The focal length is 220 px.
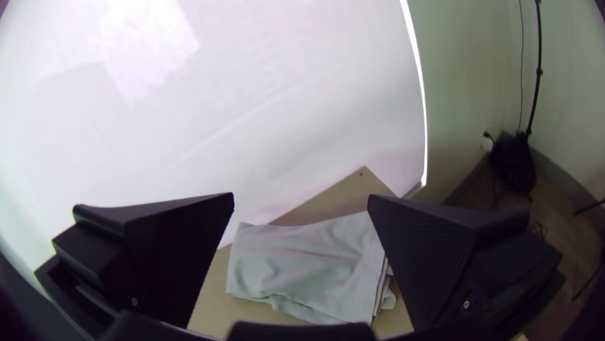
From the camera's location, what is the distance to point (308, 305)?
0.286m

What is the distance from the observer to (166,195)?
0.380m

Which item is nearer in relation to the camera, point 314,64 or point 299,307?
point 299,307

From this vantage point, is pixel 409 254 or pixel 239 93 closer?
pixel 409 254

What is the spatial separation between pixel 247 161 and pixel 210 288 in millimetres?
301

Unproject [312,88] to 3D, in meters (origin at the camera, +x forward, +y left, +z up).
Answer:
(0.403, -0.021, 0.105)

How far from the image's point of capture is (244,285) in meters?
0.354

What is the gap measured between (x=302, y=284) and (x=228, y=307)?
16.5 cm

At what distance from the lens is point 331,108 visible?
440 millimetres

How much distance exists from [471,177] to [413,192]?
0.732m

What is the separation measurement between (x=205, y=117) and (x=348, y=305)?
1.287 feet

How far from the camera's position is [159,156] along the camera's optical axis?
13.54 inches

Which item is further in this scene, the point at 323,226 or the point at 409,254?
the point at 323,226

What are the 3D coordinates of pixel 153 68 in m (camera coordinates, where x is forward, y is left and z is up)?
(0.279, 0.243, 0.124)

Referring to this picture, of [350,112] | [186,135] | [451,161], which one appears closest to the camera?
[186,135]

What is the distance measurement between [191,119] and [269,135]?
15.1 centimetres

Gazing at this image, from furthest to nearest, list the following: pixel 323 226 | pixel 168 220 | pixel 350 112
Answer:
pixel 350 112, pixel 323 226, pixel 168 220

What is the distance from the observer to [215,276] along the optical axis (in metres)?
0.388

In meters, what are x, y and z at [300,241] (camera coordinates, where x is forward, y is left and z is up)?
(0.394, 0.001, -0.190)

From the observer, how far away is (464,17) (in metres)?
0.476

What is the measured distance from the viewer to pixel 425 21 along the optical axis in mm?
428

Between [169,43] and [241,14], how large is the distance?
5.03 inches

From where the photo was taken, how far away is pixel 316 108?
1.399ft
